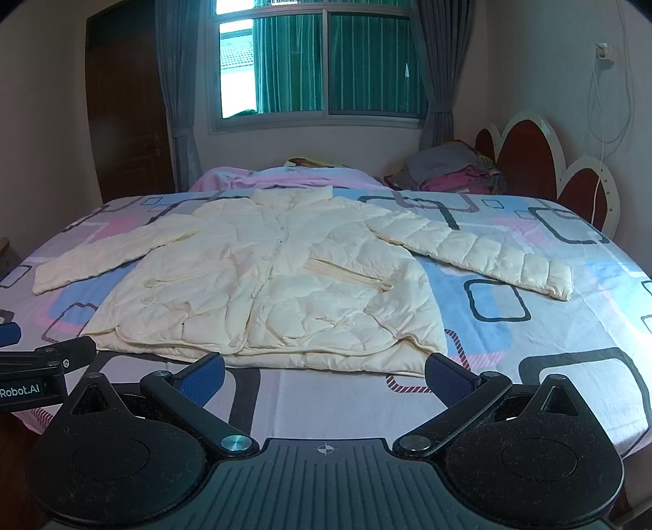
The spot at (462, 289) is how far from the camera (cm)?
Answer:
46.7cm
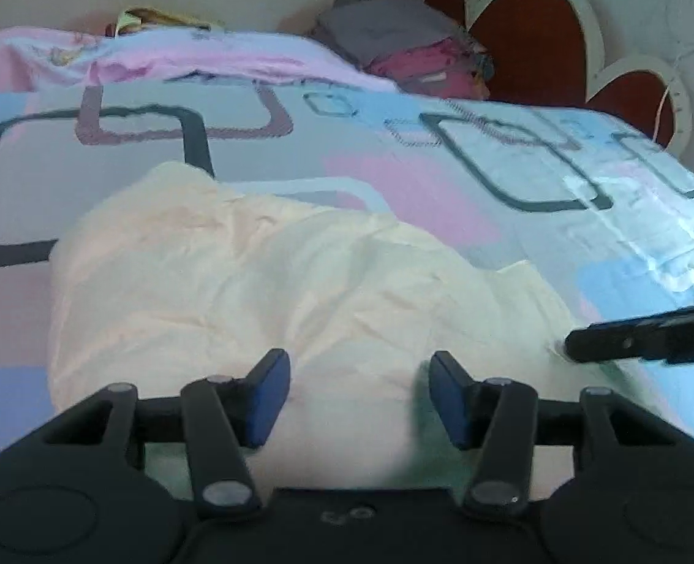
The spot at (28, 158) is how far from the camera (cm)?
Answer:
33.6cm
